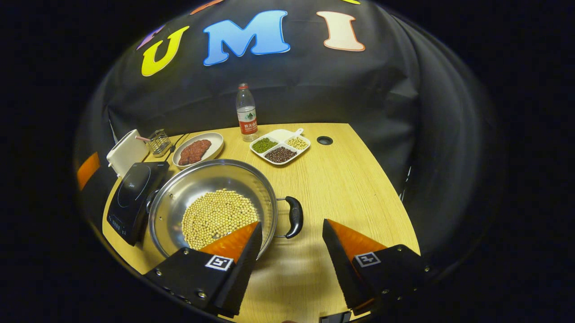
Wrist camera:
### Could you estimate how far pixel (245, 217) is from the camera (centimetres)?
About 25 centimeters.

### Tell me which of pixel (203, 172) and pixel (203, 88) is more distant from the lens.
Pixel (203, 88).

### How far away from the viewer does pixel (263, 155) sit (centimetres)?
About 40 centimeters.

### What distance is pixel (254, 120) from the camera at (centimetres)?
About 45 centimeters.

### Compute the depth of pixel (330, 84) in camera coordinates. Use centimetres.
About 45 centimeters.

